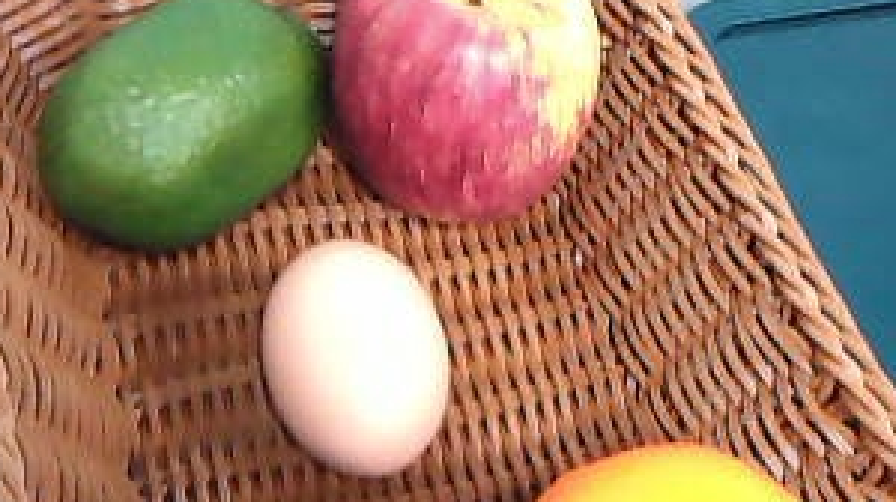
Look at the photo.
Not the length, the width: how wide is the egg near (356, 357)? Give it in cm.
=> 4.3
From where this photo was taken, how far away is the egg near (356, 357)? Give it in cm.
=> 30.8
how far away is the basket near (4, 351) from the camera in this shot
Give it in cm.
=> 28.0
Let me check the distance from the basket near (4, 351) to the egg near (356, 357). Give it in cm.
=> 7.5
